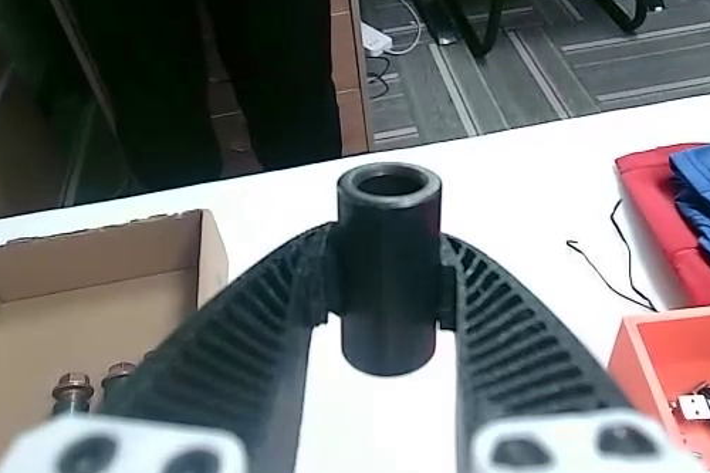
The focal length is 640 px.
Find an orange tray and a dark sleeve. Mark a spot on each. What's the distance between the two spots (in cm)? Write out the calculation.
Orange tray: at (638, 367), depth ≈ 30.1 cm
Dark sleeve: at (389, 266), depth ≈ 13.1 cm
Offset across the image ≈ 13.5 cm
Depth offset = 30.1 − 13.1 = 17.0 cm
Total distance = √(offset across the image² + depth offset²) = √(13.5² + 17.0²) = 21.7 cm
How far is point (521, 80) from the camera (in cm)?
157.0
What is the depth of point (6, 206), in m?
1.293
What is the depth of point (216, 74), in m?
1.150
